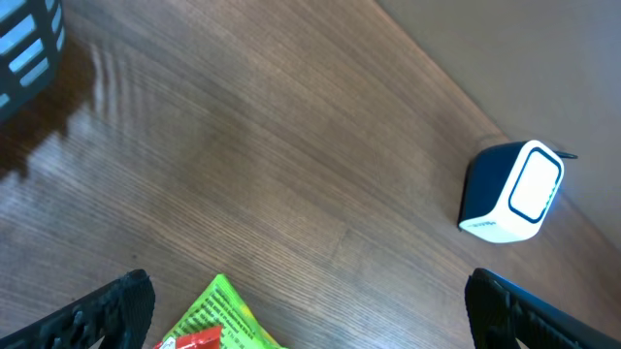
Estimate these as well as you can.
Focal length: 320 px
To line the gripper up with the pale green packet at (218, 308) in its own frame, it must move 0.118 m down.
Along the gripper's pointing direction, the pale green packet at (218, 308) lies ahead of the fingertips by 0.094 m.
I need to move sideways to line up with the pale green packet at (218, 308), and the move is 0.068 m left.
